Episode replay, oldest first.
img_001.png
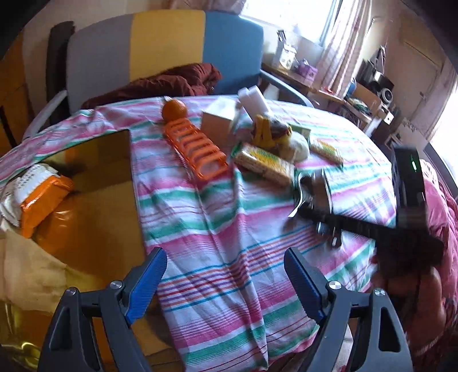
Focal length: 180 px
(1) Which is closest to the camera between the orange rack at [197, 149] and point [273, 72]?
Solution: the orange rack at [197, 149]
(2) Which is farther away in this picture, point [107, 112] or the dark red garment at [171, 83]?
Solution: the dark red garment at [171, 83]
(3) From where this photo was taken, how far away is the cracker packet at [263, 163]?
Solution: 24.8 cm
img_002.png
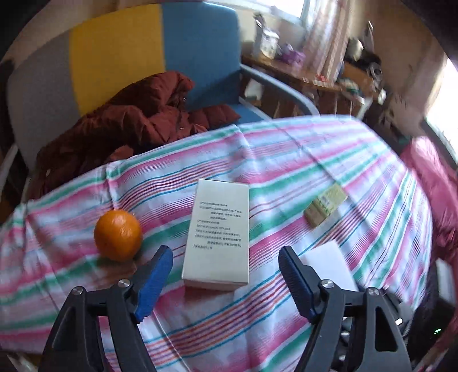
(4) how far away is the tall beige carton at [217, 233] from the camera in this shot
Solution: 13.5 cm
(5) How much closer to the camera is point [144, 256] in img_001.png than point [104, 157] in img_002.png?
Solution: 16.6 cm
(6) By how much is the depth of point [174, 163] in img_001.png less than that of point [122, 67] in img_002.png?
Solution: 18.1 cm
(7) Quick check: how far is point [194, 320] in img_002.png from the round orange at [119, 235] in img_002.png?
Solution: 10.6 cm
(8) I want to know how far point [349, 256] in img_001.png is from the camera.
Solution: 20.0 cm
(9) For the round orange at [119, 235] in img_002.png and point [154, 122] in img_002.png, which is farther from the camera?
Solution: point [154, 122] in img_002.png
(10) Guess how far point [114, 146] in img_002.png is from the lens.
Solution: 32.4 cm
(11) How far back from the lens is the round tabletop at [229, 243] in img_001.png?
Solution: 18.8 cm
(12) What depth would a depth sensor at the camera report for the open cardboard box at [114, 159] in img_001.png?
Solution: 21.9 cm
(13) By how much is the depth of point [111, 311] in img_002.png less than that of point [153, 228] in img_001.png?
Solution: 13.1 cm
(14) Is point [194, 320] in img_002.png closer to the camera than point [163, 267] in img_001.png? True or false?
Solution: false
